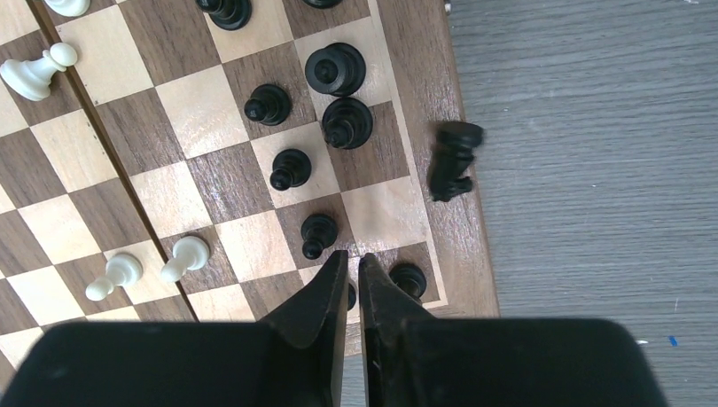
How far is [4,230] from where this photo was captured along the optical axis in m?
0.181

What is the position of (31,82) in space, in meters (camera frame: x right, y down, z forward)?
(-0.122, -0.045, 0.142)

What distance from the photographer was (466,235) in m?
0.165

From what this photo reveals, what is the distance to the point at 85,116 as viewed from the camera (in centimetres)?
15.8

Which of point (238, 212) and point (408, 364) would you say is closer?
point (408, 364)

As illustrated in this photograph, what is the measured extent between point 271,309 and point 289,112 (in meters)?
0.094

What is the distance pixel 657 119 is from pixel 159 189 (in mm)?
219

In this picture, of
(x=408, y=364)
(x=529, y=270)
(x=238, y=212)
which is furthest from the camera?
(x=529, y=270)

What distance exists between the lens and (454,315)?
179mm

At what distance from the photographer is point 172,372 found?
0.100 ft

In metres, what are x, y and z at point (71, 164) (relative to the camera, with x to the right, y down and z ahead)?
(-0.125, -0.017, 0.166)

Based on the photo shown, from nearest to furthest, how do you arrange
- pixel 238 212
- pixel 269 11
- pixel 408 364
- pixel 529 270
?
pixel 408 364 → pixel 269 11 → pixel 238 212 → pixel 529 270

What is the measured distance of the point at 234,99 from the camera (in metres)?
0.152

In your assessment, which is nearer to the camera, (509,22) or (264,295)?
(509,22)

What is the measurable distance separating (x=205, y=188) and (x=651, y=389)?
0.164 m

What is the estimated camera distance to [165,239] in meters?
0.175

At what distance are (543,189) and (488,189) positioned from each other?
2.5cm

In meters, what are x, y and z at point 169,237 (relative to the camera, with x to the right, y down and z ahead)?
(-0.087, 0.016, 0.174)

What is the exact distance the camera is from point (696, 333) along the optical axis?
199 mm

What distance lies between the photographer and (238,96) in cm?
15.2

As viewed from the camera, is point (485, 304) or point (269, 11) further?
point (485, 304)

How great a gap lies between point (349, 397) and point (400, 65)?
0.194 meters

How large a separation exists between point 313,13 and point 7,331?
230 millimetres
